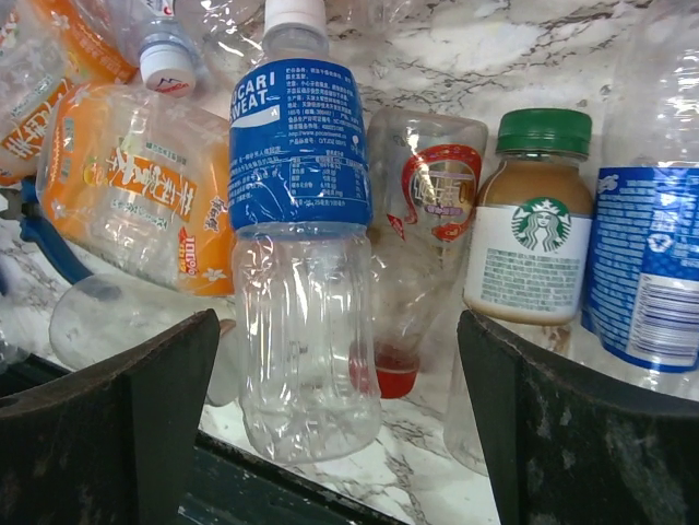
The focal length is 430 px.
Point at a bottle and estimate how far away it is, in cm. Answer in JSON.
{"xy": [299, 194], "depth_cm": 17.3}
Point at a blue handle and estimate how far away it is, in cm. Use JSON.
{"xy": [37, 230], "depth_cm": 35.9}
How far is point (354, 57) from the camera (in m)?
0.26
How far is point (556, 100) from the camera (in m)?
0.22
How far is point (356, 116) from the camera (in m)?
0.19
